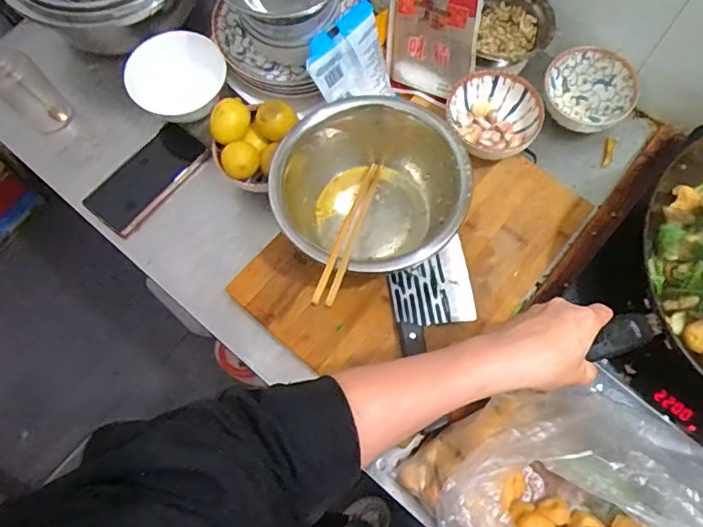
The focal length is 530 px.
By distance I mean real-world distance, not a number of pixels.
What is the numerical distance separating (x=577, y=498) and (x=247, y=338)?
411 mm

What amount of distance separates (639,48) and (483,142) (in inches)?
9.06

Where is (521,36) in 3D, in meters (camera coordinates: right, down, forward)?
(0.223, -0.298, 0.688)

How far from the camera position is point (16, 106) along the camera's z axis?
70.5 centimetres

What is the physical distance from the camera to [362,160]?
68.1 cm

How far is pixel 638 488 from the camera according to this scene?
0.352 metres

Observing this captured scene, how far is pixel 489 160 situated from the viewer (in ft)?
2.134

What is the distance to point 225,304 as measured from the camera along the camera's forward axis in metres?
0.672

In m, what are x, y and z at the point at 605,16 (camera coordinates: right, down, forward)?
(0.322, -0.314, 0.662)

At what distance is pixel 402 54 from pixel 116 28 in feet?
1.201

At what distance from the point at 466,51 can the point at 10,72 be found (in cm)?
54.6

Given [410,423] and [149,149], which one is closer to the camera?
[410,423]

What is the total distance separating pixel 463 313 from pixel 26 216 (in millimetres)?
1337

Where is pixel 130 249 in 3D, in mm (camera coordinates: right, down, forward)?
(-284, -18, 692)

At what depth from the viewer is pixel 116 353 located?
5.200ft

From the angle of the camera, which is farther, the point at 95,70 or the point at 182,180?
the point at 95,70

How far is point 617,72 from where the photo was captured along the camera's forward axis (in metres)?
0.688

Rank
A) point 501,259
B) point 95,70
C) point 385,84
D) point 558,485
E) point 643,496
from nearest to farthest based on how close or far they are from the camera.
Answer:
point 643,496, point 558,485, point 501,259, point 385,84, point 95,70

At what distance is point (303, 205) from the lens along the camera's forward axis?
0.639 meters

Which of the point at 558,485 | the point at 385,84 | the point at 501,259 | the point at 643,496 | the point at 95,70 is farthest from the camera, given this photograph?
the point at 95,70

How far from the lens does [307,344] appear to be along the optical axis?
23.89 inches

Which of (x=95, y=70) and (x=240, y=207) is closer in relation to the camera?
(x=240, y=207)

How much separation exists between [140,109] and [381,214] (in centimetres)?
34.8
